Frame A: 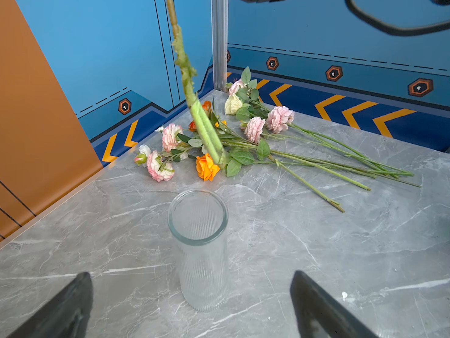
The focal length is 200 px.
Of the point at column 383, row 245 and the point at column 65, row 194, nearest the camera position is the point at column 383, row 245.
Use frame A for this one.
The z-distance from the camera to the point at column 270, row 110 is 28.2 inches.
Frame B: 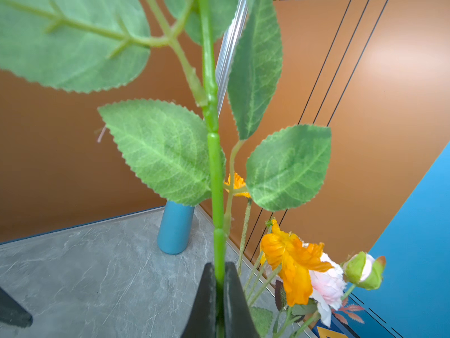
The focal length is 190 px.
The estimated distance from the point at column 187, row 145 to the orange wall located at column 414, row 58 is 20.6 inches.
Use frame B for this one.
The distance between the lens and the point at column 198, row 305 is 2.7 inches.
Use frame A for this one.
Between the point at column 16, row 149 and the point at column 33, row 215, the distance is 6.8 inches.
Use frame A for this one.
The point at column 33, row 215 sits 17.6 inches from the camera.
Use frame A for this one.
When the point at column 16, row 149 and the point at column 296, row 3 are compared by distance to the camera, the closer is the point at column 16, row 149.
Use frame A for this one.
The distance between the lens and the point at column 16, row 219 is 16.4 inches.
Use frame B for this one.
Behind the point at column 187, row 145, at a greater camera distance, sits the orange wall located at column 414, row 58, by 11.6 inches.
